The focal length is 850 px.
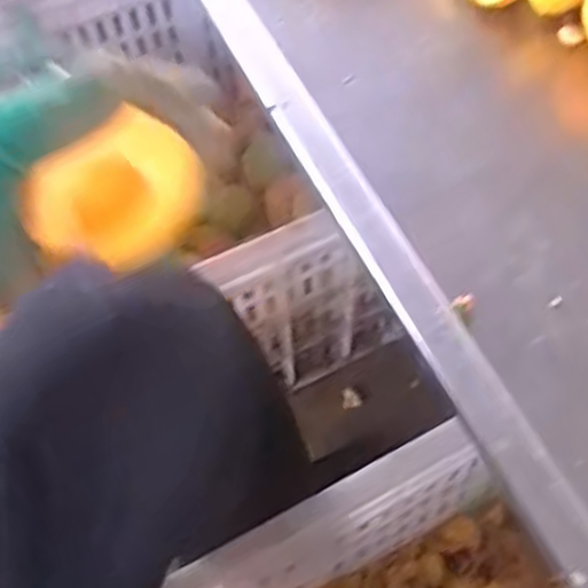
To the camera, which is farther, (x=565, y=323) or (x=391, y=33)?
(x=391, y=33)

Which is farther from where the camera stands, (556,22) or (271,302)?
(271,302)

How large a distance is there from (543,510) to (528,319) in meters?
0.12

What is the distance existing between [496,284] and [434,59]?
17.5 cm

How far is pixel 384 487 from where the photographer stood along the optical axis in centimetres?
53.1

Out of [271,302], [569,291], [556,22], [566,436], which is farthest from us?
[271,302]

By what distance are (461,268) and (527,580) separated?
355 millimetres

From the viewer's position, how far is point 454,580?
0.67 meters

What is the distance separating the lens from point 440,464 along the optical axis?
540 millimetres

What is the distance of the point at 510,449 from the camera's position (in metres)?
0.34

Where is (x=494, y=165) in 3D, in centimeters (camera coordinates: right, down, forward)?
(11.5, -7.3, 47.5)

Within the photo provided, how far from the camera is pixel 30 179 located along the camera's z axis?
0.28 metres

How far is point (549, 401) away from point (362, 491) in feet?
0.53

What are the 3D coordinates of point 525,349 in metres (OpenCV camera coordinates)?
(0.115, 0.027, 0.417)

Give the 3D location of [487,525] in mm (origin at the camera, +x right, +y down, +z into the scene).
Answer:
(161, 191, 712)

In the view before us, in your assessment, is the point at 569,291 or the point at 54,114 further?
the point at 569,291

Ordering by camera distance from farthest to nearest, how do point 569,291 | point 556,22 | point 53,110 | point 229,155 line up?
point 229,155, point 556,22, point 569,291, point 53,110

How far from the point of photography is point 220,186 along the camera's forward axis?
86.5 cm

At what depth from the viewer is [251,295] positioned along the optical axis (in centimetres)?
65.7

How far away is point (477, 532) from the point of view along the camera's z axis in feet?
2.27

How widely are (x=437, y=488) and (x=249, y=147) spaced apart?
0.41 meters

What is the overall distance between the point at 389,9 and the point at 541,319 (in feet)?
0.81

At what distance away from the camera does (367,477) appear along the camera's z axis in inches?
20.49
